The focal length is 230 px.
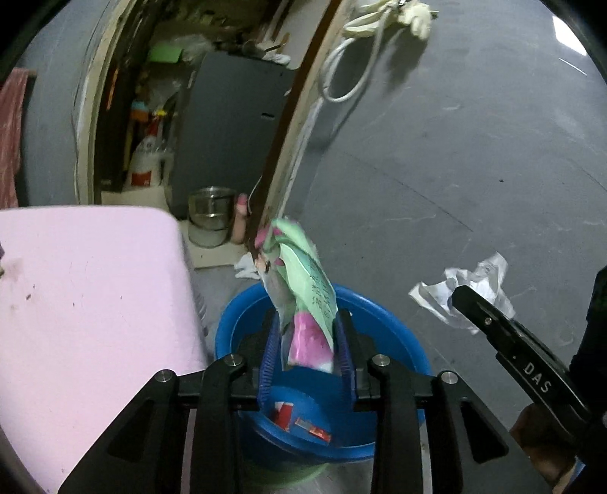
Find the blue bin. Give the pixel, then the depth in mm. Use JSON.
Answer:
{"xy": [235, 327], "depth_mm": 248}

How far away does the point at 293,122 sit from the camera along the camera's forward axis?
724 millimetres

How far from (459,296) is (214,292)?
32.06 inches

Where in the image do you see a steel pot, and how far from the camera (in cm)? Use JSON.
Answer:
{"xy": [211, 217], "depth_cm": 88.9}

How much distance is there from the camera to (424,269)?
54.2 centimetres

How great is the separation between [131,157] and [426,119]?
160.3 centimetres

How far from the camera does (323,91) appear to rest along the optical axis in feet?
1.826

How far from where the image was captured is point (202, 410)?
51mm

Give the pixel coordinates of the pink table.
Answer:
[95, 304]

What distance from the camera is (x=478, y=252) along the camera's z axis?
0.421m

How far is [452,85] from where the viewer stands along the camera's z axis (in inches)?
15.36

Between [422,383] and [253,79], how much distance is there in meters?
1.159

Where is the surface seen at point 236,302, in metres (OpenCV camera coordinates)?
(-0.082, 0.055, 0.268)

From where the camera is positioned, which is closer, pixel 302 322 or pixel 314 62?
pixel 302 322

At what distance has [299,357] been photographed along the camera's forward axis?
0.092 m

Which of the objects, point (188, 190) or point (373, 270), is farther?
point (188, 190)

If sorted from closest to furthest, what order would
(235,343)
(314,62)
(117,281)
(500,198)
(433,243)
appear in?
(117,281), (235,343), (500,198), (433,243), (314,62)

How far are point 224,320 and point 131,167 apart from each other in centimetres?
151.3

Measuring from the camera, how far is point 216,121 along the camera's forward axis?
0.852 m

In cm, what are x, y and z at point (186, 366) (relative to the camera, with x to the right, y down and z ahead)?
(-7.2, 6.7, 11.8)
